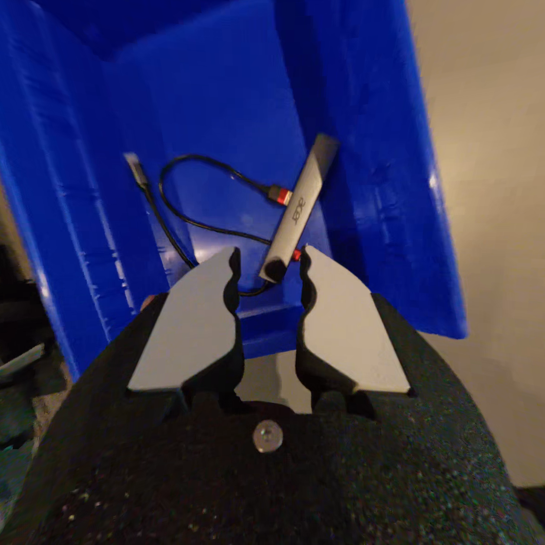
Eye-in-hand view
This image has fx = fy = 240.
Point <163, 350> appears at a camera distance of 3 inches.
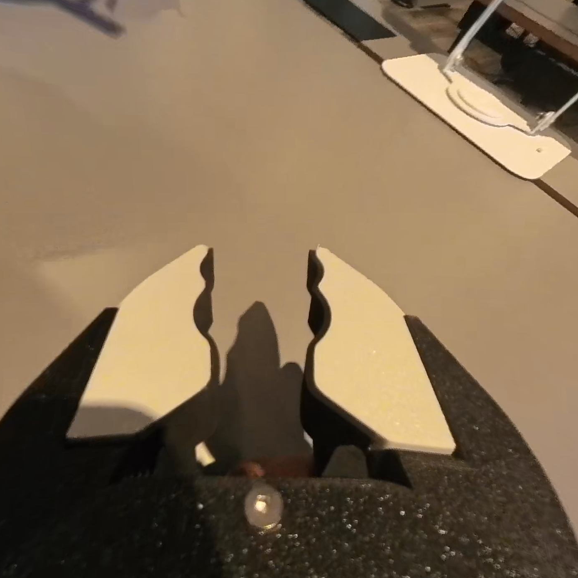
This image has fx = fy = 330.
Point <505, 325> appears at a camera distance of 10 inches.
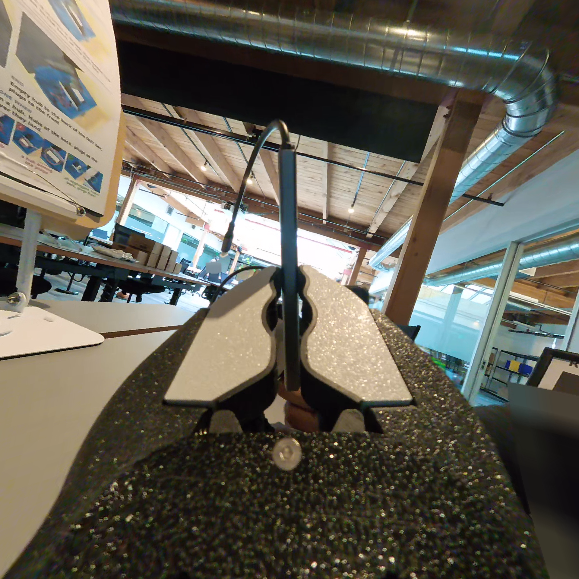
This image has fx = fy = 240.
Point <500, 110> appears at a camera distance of 76 inches.
